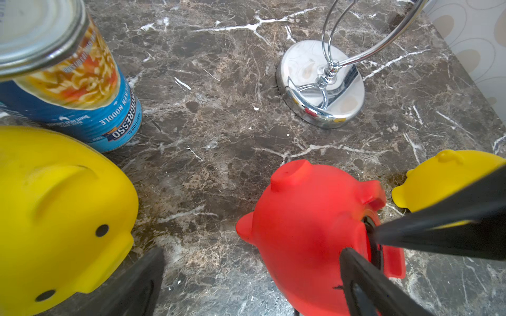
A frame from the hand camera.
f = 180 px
the tin can at <66, 89> relative offset (hand frame) (centimeters; use signs: + is right and up and forward): -12.2, 7.3, 6.1
left-right and up-down from the gripper's centerline to the glossy red plastic pig bank at <317, 207> (centimeters; use signs: + is right and up): 4.4, 0.8
up/down move to align with the yellow piggy bank at <69, 202> (tool frame) (centimeters; count up as positive): 2.4
